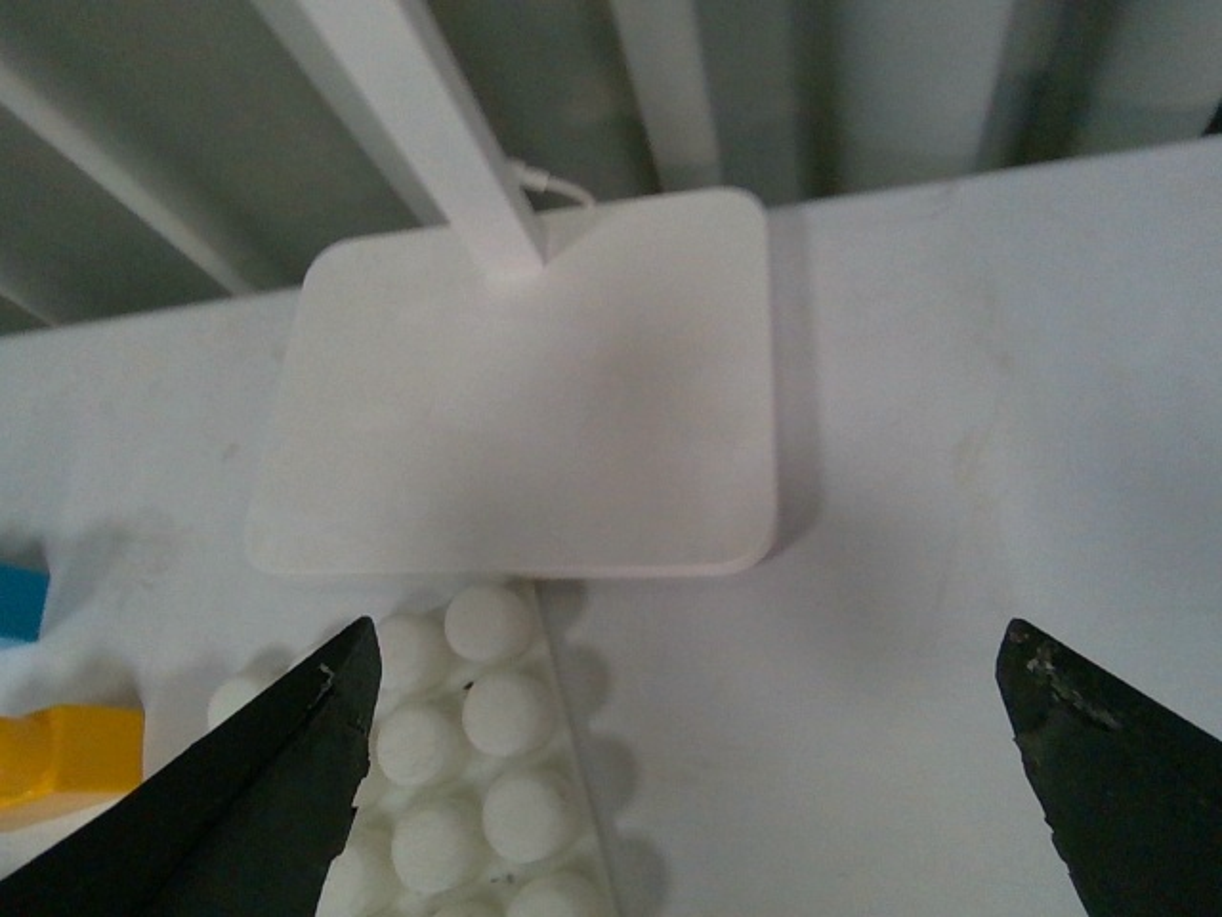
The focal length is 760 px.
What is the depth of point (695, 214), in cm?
30.7
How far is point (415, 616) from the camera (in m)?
0.269
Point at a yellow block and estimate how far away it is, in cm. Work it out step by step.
Location: (69, 759)
Opposite edges: (71, 705), (71, 810)
Size in pixels = 810 − 705 = 105 px
Actual size ≈ 3.9 cm
Distance = focal length × actual size / size in pixels = 760 × 3.9 / 105 = 28.2 cm
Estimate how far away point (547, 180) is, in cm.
30.0
